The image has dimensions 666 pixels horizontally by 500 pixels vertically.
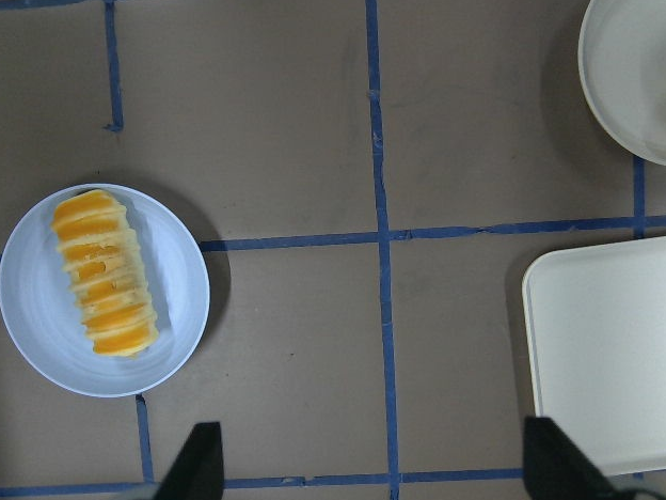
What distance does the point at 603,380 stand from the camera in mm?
469

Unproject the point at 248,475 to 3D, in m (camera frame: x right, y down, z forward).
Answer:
(-0.085, 0.226, 0.494)

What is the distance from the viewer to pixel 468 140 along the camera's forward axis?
457mm

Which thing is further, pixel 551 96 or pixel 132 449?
pixel 132 449

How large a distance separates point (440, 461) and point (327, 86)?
0.377m

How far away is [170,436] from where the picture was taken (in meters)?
0.494

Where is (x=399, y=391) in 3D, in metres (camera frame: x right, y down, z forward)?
(0.065, 0.138, 0.480)

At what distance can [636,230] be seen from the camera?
0.457 meters

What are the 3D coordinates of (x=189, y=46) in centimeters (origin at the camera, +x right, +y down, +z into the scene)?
(-13.4, -19.0, 46.1)

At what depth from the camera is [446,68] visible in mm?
453

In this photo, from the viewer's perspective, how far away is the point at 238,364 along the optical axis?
0.485 metres

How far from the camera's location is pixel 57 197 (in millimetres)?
452

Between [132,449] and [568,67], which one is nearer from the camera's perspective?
[568,67]

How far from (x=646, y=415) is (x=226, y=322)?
414 millimetres

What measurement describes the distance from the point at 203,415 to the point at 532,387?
32.2 cm

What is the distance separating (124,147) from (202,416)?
272 millimetres

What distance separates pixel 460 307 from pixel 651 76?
271 millimetres

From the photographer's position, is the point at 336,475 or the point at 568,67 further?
the point at 336,475

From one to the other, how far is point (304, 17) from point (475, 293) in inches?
11.92

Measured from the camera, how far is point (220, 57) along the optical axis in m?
0.461

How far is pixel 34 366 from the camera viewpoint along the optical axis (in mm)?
467
